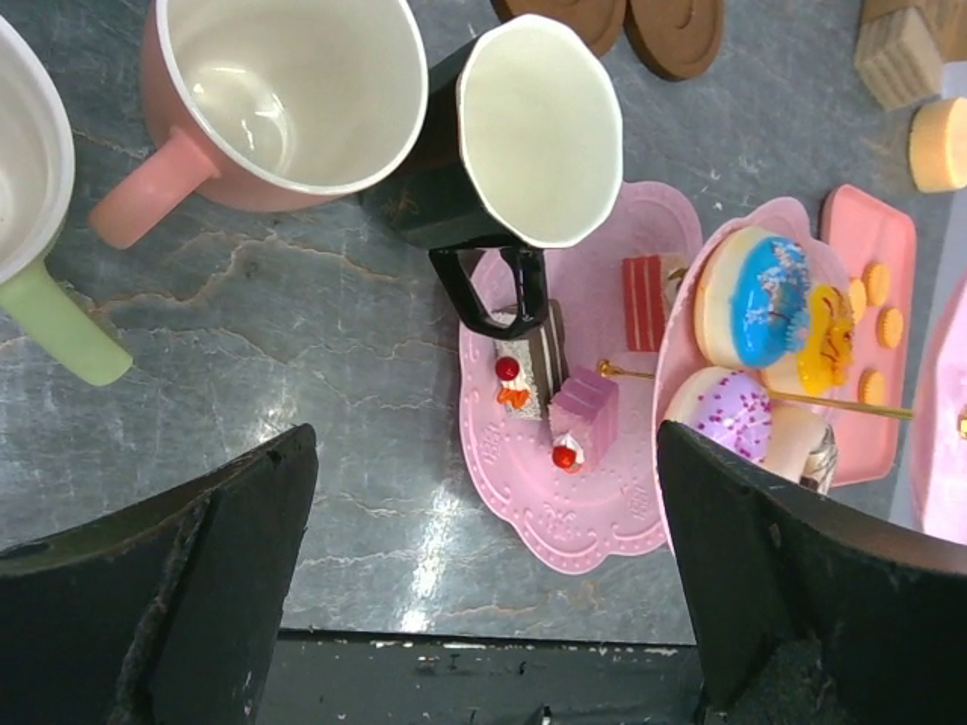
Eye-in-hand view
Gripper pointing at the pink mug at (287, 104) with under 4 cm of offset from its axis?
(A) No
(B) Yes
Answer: A
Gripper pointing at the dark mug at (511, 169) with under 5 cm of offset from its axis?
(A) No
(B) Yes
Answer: B
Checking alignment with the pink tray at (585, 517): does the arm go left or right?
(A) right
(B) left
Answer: A
